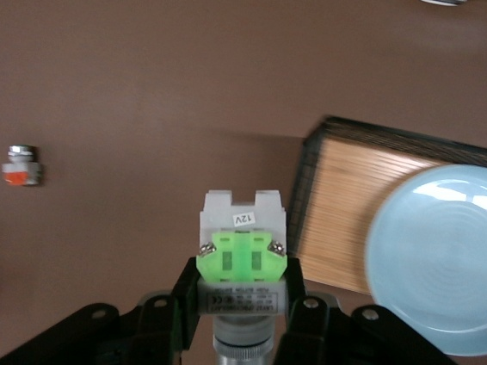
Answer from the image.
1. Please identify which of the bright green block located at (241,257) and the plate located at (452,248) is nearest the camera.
The bright green block.
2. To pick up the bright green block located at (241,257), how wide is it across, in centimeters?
2.1 centimeters.
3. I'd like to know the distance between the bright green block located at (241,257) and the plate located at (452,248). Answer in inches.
11.1 inches.
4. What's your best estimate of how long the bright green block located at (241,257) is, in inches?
1.5 inches.
